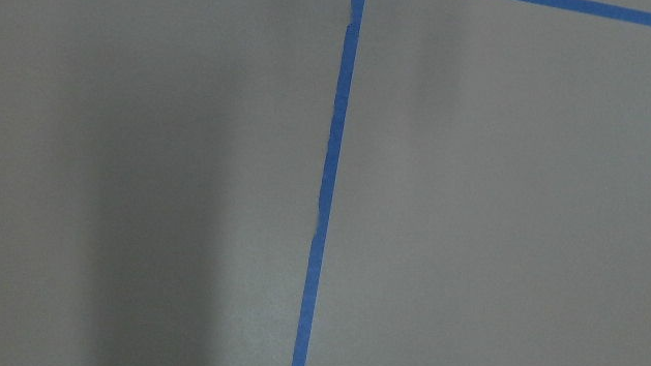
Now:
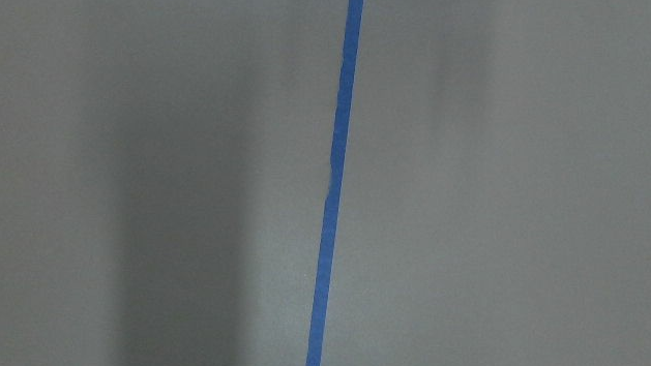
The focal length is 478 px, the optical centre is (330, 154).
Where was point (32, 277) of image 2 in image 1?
[23, 306]
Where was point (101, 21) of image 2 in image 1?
[109, 64]
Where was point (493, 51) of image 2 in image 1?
[469, 109]
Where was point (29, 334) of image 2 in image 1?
[15, 362]
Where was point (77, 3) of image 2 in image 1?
[86, 46]
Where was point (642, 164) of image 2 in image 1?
[598, 217]
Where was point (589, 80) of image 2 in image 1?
[553, 139]
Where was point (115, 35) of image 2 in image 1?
[121, 78]
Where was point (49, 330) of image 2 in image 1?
[36, 359]
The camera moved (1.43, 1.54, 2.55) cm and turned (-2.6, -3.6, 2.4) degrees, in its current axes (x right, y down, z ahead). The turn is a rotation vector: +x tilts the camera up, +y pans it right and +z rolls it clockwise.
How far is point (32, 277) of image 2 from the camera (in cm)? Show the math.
In image 1: (23, 306)
Lens distortion: small
Without the rotation = (23, 306) rotated by (2.6, 3.6, -2.4) degrees = (73, 289)
Shift in x = 73 - 32 = 41 px
Pixels from centre = 73 - 330 = -257 px
Depth = (focal length · move right - pixels from centre · move ahead) / shift = (478 · 1.43 - (-257) · 2.55) / 41 = (683.54 - (-655.35)) / 41 = 1338.89 / 41 = 32.7 cm
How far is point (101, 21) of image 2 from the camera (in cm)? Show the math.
In image 1: (109, 64)
Lens distortion: small
Without the rotation = (109, 64) rotated by (2.6, 3.6, -2.4) degrees = (139, 53)
Shift in x = 139 - 101 = 38 px
Pixels from centre = 139 - 330 = -191 px
Depth = (focal length · move right - pixels from centre · move ahead) / shift = (478 · 1.43 - (-191) · 2.55) / 38 = (683.54 - (-487.05)) / 38 = 1170.59 / 38 = 30.8 cm
